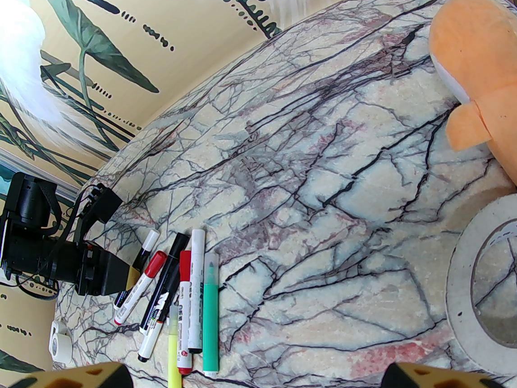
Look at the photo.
Tell me which is closer to the gripper: the white tape roll at (489, 227) or the orange plush toy.

the white tape roll

